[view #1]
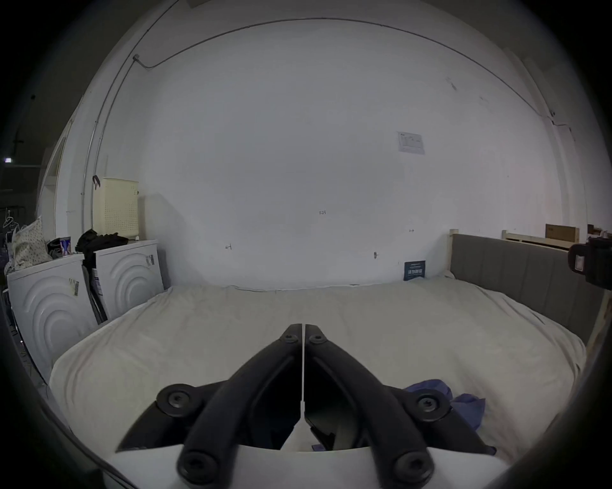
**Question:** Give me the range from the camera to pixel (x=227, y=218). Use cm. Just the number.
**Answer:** 113.9

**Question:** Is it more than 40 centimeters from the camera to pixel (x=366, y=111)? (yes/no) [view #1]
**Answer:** Yes.

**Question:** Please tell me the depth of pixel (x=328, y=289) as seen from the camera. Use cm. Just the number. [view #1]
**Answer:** 104.8

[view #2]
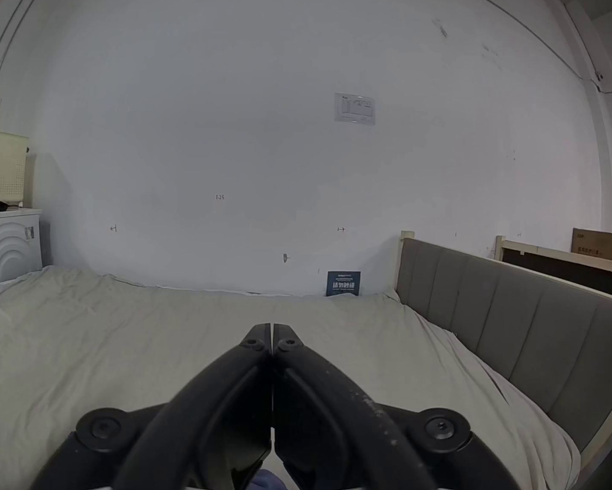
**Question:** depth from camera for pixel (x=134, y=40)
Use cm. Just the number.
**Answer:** 86.2

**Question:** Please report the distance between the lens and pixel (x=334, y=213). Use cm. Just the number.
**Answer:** 119.3

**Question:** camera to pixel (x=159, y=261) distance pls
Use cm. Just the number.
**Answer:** 111.7

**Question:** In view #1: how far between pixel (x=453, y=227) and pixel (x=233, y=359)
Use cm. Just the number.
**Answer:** 153.9

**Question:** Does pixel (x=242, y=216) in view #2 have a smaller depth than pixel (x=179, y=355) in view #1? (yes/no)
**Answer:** No.

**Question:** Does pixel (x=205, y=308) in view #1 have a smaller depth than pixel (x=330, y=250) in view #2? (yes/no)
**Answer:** Yes.

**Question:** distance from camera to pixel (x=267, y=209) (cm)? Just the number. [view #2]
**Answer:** 115.0

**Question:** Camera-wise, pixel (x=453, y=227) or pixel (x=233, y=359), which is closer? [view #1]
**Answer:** pixel (x=233, y=359)

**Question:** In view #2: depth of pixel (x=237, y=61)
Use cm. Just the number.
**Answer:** 100.1

